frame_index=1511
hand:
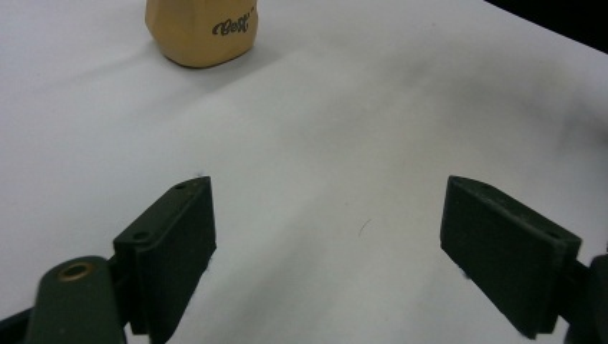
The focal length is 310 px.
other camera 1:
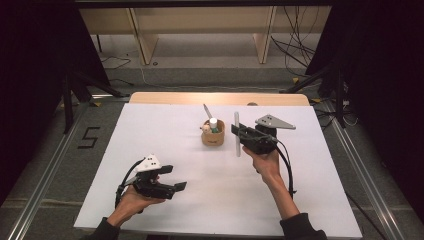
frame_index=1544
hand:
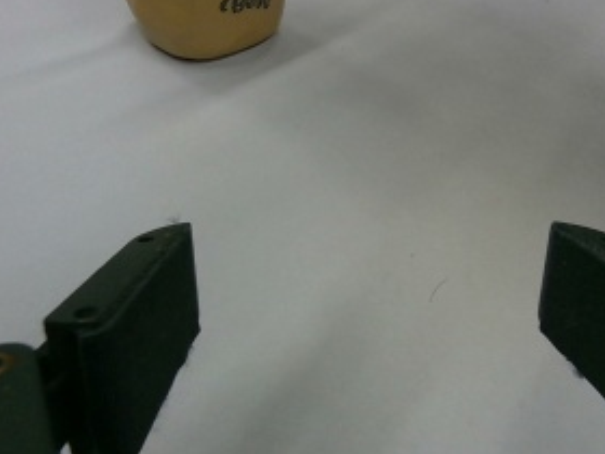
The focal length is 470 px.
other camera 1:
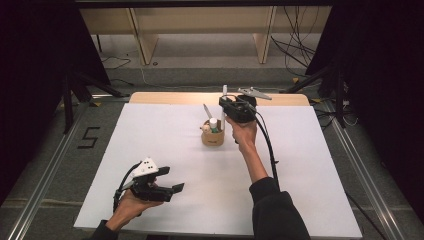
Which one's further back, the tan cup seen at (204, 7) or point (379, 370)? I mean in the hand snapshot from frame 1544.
The tan cup seen at (204, 7) is further away.

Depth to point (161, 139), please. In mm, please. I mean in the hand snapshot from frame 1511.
192 millimetres from the camera.

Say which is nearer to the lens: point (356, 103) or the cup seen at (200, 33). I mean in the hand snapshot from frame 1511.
Should be the cup seen at (200, 33).

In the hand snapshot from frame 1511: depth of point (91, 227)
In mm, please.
Around 151 millimetres.

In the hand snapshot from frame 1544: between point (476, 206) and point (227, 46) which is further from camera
It's point (227, 46).

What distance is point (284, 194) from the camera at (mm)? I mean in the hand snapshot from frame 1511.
Approximately 185 millimetres.

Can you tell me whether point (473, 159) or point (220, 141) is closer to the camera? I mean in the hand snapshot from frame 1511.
Point (220, 141), I think.

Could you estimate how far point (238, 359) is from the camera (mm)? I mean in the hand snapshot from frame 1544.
Estimated at 155 millimetres.

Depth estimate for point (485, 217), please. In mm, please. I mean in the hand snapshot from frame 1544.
It's about 207 millimetres away.

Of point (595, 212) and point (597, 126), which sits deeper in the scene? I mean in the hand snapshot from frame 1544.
point (597, 126)

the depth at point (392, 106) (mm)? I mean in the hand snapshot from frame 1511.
Approximately 258 millimetres.

